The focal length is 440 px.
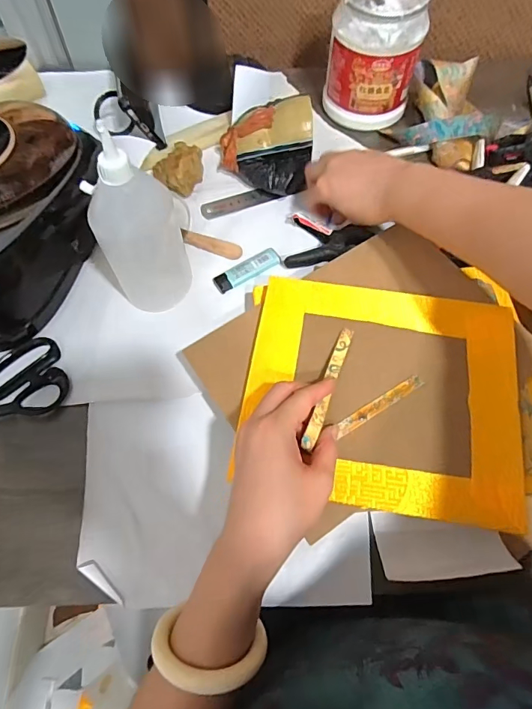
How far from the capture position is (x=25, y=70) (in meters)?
0.620

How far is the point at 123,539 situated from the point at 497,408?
1.111 ft

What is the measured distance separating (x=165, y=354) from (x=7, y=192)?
0.213 meters

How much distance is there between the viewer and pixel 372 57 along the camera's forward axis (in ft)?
1.695

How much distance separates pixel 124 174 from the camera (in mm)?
349

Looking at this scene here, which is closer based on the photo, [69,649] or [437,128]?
[437,128]

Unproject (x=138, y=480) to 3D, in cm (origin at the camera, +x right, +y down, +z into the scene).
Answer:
(-11.7, 11.6, 40.1)

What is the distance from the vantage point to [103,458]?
40.9 centimetres

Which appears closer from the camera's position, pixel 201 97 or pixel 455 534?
pixel 455 534

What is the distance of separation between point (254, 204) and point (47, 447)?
361mm

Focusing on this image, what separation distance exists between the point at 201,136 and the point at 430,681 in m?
0.605

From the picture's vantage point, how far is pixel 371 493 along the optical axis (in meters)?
0.353

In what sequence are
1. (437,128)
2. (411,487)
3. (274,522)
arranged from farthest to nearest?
(437,128) → (411,487) → (274,522)

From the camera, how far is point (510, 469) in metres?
0.348

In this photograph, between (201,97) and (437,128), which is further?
(201,97)

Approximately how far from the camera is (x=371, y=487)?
0.355 m

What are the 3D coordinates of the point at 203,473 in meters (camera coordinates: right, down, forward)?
(-0.058, 0.110, 0.406)

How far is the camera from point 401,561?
1.171 ft

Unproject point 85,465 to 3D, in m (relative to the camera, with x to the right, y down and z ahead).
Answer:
(-0.168, 0.103, 0.405)

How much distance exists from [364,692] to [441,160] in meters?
0.553

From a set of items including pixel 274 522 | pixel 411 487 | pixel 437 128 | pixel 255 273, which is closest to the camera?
pixel 274 522

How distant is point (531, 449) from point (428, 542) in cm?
11.6

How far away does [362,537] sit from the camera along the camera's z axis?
37.8 cm
